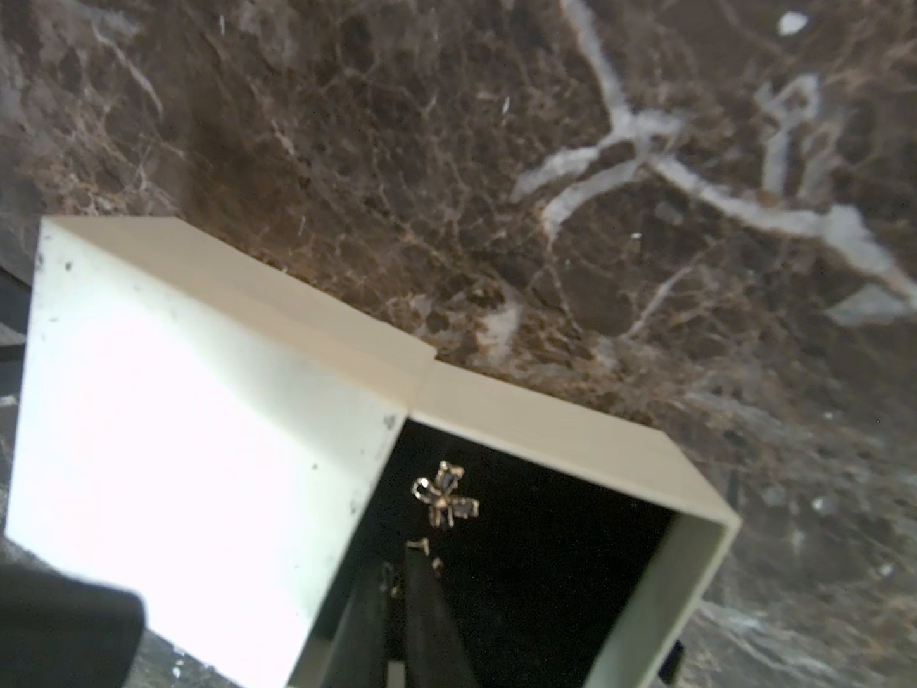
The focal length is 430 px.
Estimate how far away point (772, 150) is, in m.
0.086
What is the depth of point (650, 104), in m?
0.088
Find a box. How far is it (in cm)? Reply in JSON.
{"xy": [234, 420], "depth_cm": 8.2}
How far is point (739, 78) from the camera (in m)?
0.084
